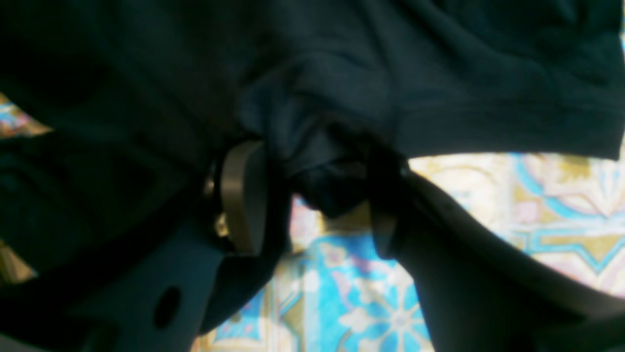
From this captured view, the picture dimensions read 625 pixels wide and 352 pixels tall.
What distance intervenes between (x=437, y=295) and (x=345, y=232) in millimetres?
69

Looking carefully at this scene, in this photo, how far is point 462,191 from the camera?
0.426 ft

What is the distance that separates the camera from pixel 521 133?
0.405 feet

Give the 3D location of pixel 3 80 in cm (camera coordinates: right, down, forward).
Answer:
(-16.9, -5.2, 14.2)

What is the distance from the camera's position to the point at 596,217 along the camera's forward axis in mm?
121

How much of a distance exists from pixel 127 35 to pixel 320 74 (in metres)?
0.10

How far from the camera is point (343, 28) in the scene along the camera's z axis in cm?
11.9

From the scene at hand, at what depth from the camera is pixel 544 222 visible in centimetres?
12.5

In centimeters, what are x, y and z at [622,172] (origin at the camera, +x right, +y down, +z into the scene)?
(14.1, -0.2, 11.9)

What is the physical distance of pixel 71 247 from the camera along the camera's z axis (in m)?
0.14

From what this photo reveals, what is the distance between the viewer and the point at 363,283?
14.1 cm

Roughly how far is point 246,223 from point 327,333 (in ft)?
0.31

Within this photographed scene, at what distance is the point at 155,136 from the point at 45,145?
2.49 inches

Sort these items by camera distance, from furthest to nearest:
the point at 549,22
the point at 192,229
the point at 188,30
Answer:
the point at 188,30, the point at 549,22, the point at 192,229

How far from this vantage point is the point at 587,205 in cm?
12.1

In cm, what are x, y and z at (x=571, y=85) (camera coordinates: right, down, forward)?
(10.8, -3.8, 11.0)

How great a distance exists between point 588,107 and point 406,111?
76mm

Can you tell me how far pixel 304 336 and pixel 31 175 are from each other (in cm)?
17.3

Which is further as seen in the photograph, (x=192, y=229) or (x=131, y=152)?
(x=131, y=152)

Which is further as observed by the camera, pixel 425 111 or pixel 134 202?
pixel 134 202

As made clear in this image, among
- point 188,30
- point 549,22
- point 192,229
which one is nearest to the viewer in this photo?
point 192,229

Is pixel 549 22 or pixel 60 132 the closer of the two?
pixel 549 22

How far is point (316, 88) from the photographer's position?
120mm
